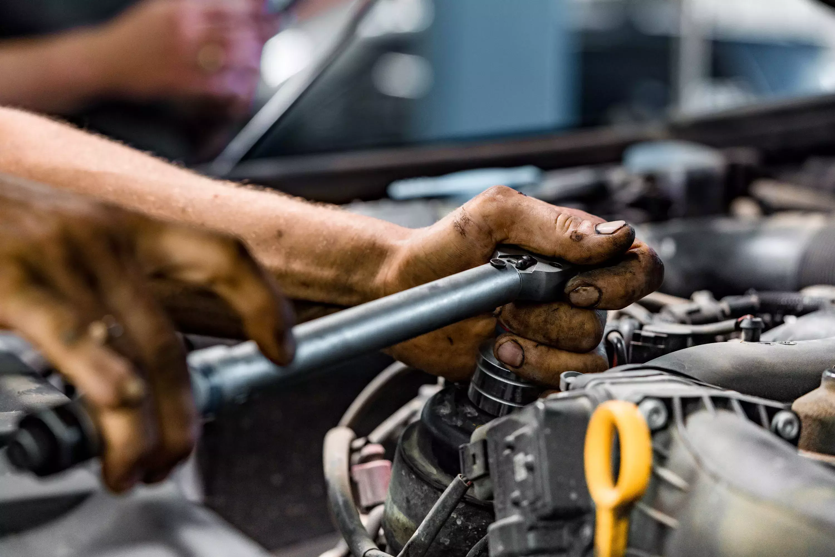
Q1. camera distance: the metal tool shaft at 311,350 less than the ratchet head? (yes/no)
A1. Yes.

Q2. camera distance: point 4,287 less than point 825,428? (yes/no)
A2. Yes.

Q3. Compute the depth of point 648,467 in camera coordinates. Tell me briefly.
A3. Roughly 60.6 centimetres from the viewpoint.

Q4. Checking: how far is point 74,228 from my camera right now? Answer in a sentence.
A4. It's roughly 56.1 centimetres from the lens.

